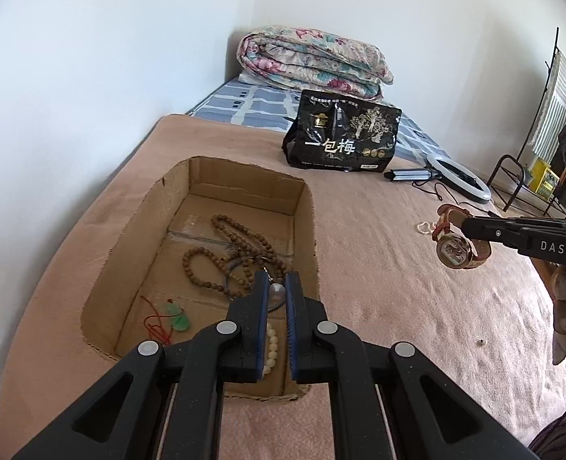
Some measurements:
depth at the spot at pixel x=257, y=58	91.4 cm
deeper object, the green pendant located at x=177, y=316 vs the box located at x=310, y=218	the box
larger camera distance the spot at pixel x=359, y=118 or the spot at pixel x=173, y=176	the spot at pixel x=359, y=118
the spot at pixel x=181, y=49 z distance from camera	47.8 cm
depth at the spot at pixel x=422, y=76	131.3 cm
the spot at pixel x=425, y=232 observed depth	39.7 cm
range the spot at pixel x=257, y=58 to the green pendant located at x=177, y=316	108.5 cm
